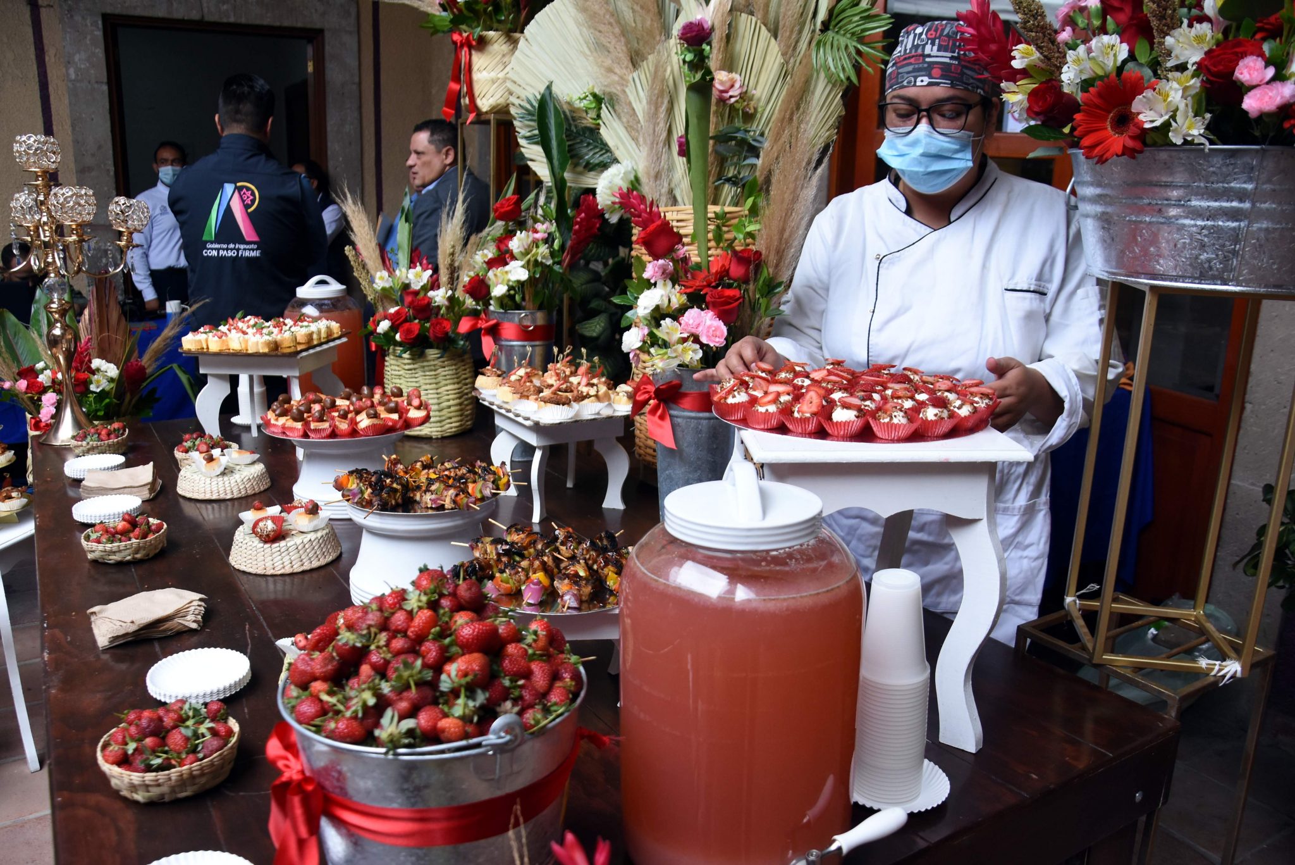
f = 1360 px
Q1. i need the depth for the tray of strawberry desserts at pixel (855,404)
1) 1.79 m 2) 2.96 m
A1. 1

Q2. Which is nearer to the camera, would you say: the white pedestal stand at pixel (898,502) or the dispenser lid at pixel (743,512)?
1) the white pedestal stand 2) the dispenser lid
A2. 2

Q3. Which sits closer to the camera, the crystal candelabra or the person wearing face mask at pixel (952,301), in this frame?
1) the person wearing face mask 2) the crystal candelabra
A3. 1

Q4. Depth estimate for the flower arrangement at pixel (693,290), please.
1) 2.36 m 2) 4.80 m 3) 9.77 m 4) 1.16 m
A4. 1

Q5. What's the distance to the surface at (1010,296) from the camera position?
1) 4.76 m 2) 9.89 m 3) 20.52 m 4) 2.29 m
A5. 4

